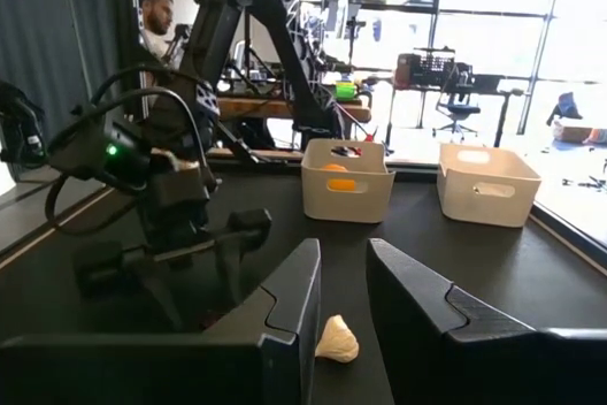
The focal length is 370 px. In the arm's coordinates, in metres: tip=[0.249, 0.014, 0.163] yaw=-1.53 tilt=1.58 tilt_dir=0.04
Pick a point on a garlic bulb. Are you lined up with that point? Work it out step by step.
Garlic bulb: at (338, 343)
Where the gripper would land if it went straight down: below the image
Error right in the image ≈ 0.017 m
Error up in the image ≈ 0.146 m
Image right, in the arm's axes = (cos(yaw), sin(yaw)) = (cos(-1.53), sin(-1.53)) = (0.041, -0.999)
Image up, in the arm's axes = (-sin(yaw), cos(yaw)) = (0.999, 0.041)
Move = error right × image right + error up × image up = 0.017 × (0.041, -0.999) + 0.146 × (0.999, 0.041) = (0.147, -0.011) m
Goal = tip + move = (0.249, 0.014) + (0.147, -0.011) = (0.396, 0.003) m
Length of the move = √(0.147² + (-0.011)²) = 0.147 m
Lined up (within 0.02 m)? 0.147 ≥ 0.02, so no
